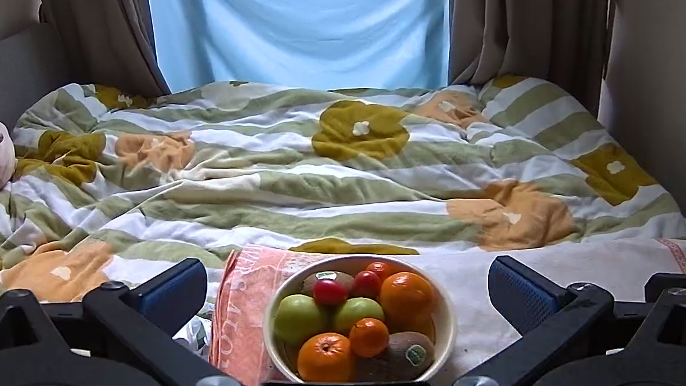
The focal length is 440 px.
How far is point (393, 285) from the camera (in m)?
0.44
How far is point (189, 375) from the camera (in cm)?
6.6
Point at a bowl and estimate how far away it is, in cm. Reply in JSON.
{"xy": [443, 318], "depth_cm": 43.8}
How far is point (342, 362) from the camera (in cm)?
37.0
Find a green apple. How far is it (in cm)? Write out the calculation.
Pixel: (299, 318)
Edges: (273, 330), (319, 306)
Span in the image = √((319 − 273)² + (330 − 306)²) = 52 px
Actual span ≈ 5.2 cm
Depth = focal length × actual span ÷ span in the image = 440 × 5.2 ÷ 52 = 44.0 cm
